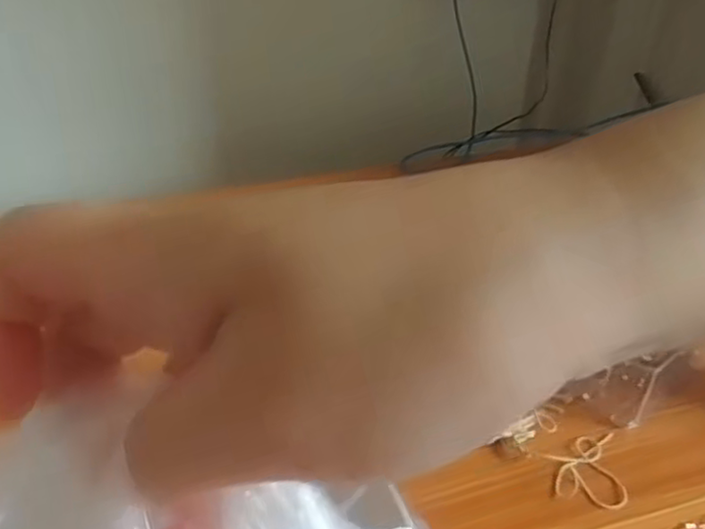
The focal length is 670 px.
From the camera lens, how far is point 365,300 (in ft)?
0.353

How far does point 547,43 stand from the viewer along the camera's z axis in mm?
1099

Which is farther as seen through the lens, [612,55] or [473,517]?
[612,55]

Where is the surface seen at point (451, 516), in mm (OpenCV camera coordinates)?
(77, 197, 545)

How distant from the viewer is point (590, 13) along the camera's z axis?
987 millimetres

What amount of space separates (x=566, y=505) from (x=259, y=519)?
44.5cm

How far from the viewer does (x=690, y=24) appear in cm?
82.6

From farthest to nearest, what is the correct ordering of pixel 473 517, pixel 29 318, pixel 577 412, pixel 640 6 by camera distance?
pixel 640 6, pixel 577 412, pixel 473 517, pixel 29 318

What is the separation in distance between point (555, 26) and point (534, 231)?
106.7 centimetres

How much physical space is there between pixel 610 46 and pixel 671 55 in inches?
4.62

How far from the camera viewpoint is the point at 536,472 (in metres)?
0.551

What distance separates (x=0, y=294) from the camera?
0.139 meters

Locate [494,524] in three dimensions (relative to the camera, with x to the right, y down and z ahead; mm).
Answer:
(110, 201, 539)

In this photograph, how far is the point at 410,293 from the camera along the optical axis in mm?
107

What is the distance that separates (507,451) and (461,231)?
0.488m

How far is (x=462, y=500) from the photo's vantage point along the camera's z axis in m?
0.549

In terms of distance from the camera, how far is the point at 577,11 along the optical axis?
3.315 ft

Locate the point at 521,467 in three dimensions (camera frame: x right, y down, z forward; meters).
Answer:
(0.135, 0.161, 0.553)

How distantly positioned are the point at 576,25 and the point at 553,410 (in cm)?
66.4

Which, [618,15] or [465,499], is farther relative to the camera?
[618,15]

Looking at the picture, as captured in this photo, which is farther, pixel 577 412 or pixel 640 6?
pixel 640 6

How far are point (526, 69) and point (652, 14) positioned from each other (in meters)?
0.283

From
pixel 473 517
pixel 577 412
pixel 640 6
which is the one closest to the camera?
pixel 473 517
